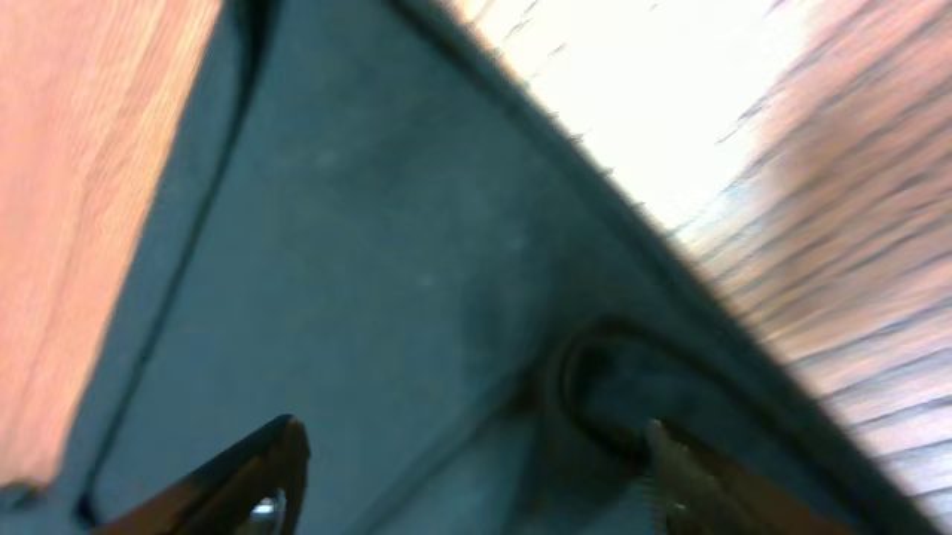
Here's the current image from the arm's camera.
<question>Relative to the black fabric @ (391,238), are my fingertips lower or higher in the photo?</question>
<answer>The fingertips are lower in the photo.</answer>
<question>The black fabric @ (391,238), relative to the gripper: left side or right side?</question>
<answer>Left, I think.</answer>
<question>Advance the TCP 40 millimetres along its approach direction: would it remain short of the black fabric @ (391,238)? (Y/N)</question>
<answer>Y</answer>
